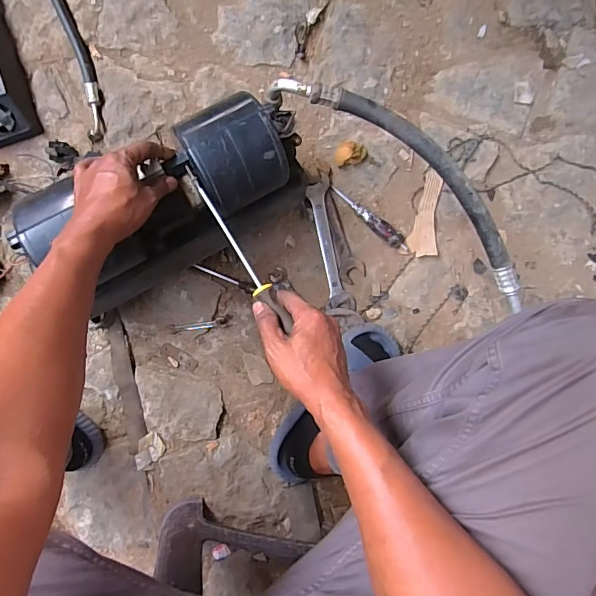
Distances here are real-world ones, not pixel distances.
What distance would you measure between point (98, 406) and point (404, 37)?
2.812ft

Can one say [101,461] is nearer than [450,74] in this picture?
Yes

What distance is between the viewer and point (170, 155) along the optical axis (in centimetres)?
49.1

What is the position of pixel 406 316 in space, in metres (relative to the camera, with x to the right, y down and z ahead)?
(0.191, 0.032, 0.813)

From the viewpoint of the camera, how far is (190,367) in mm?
766

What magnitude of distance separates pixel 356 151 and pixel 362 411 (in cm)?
51.8

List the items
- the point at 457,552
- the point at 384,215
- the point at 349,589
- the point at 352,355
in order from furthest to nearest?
the point at 384,215 → the point at 352,355 → the point at 349,589 → the point at 457,552

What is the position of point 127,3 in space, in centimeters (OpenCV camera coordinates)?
(-30.4, -52.4, 74.9)

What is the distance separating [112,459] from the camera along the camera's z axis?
72.9 centimetres

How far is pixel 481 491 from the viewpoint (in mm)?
386

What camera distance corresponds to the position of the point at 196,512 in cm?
70.6

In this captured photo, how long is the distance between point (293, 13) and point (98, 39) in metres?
0.353

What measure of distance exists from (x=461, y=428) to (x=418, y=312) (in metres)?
0.425

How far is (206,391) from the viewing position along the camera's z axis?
2.499 feet

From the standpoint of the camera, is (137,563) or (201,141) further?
(137,563)

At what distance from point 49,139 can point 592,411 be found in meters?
0.848

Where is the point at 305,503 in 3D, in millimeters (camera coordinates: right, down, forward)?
(10, 349, 766)

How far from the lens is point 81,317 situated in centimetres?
35.1

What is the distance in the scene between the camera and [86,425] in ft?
2.311

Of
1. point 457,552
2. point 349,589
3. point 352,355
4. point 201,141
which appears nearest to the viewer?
point 457,552

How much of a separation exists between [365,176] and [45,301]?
61.9cm

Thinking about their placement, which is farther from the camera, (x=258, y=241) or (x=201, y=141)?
(x=258, y=241)

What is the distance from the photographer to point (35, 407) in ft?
0.907
